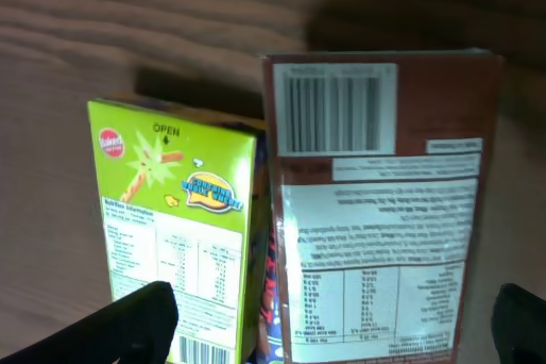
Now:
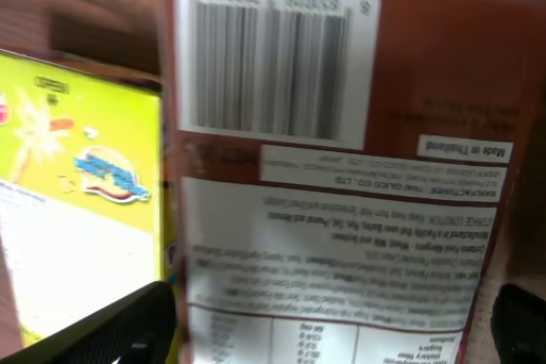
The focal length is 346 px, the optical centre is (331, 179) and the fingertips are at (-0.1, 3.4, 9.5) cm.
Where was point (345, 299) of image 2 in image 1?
[390, 249]
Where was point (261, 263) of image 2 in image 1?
[335, 234]
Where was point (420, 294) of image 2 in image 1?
[436, 239]
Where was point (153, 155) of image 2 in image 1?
[247, 177]
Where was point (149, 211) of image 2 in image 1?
[241, 217]
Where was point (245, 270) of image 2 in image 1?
[325, 240]
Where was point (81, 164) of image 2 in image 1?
[187, 185]
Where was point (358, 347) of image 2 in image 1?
[400, 281]
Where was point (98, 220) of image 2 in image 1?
[198, 226]
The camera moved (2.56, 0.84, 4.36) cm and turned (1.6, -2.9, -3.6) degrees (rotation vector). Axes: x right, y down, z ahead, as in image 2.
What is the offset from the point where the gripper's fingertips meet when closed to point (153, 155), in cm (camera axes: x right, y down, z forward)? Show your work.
In image 1: (247, 177)
Lens distortion: small
Without the rotation = (247, 177) rotated by (-1.6, 2.9, 3.6) degrees = (265, 182)
Shift in x = 265 - 153 = 112 px
Pixels from centre = 265 - 331 = -66 px
Depth = (focal length * move right - pixels from centre * move ahead) / shift = (346 * 2.56 - (-66) * 4.36) / 112 = (885.76 - (-287.76)) / 112 = 1173.52 / 112 = 10.5 cm
Right of the camera = (x - centre x) * depth / focal length = (153 - 331) * 10.5 / 346 = -5.4 cm
Down from the camera = (y - centre y) * depth / focal length = (155 - 179) * 10.5 / 346 = -0.7 cm
From the fingertips = (right, down, depth) - fingertips = (-5.4, -0.7, 10.5) - (-0.1, 3.4, 9.5) = (-5.3, -4.1, 1.0) cm
Between the fingers? no
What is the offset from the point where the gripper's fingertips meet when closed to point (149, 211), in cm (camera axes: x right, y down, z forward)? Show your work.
In image 1: (241, 217)
Lens distortion: small
Without the rotation = (241, 217) rotated by (-1.6, 2.9, 3.6) degrees = (257, 221)
Shift in x = 257 - 149 = 108 px
Pixels from centre = 257 - 331 = -74 px
Depth = (focal length * move right - pixels from centre * move ahead) / shift = (346 * 2.56 - (-74) * 4.36) / 108 = (885.76 - (-322.64)) / 108 = 1208.4 / 108 = 11.2 cm
Right of the camera = (x - centre x) * depth / focal length = (149 - 331) * 11.2 / 346 = -5.9 cm
Down from the camera = (y - centre y) * depth / focal length = (211 - 179) * 11.2 / 346 = 1.0 cm
From the fingertips = (right, down, depth) - fingertips = (-5.9, 1.0, 11.2) - (-0.1, 3.4, 9.5) = (-5.8, -2.4, 1.7) cm
Between the fingers? no
